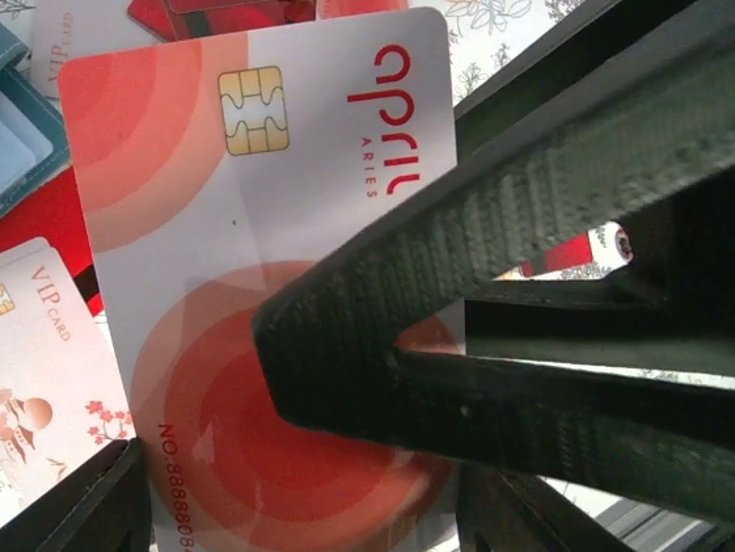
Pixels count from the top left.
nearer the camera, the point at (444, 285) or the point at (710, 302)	The point at (444, 285).
